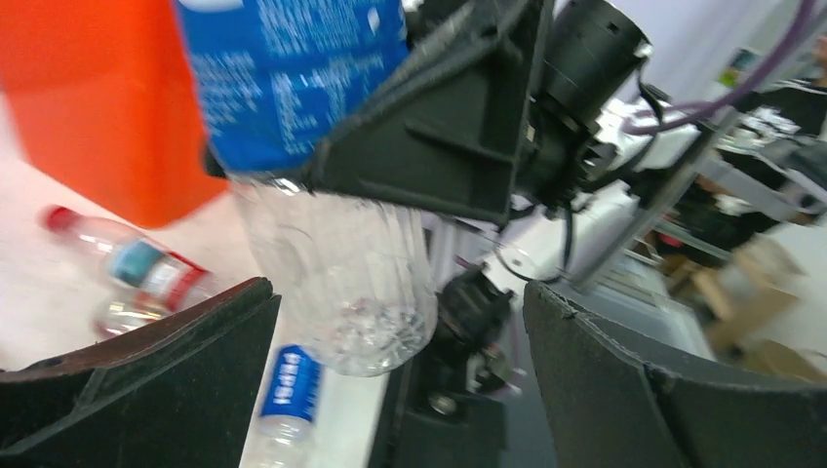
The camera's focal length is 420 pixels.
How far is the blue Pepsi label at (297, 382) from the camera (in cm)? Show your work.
Actual size ≈ 4.7 cm
Endpoints: (272, 379), (318, 386)
Apparent size = sqrt((318 - 272)^2 + (386 - 379)^2) = 47 px
Distance from the camera = focal length * actual size / apparent size = 420 * 4.7 / 47 = 42.0 cm
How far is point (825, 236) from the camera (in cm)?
202.7
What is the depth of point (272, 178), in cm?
12.4
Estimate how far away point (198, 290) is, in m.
0.461
